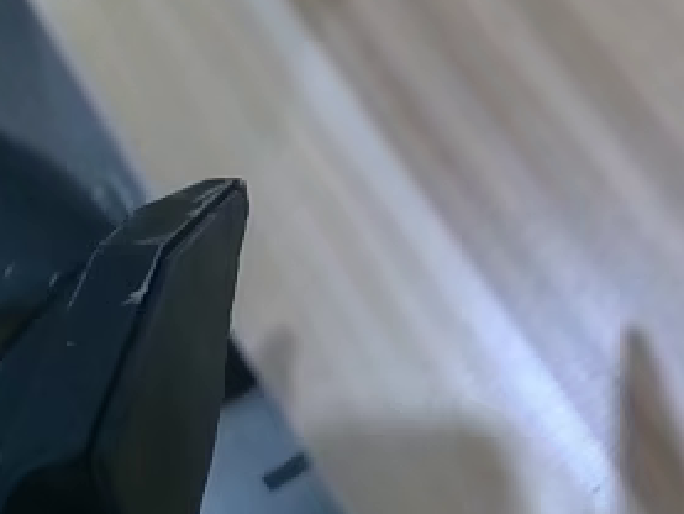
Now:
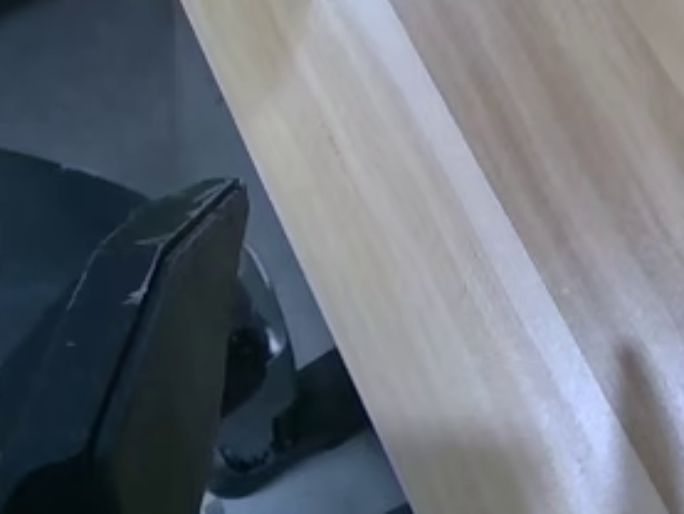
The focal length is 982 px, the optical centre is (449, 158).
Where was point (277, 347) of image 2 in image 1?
hidden
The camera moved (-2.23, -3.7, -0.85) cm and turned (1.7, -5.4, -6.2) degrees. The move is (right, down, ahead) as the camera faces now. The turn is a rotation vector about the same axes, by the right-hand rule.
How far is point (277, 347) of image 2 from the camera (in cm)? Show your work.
In image 1: hidden, so can't triangulate
Depth by eye ≈ 56.9 cm
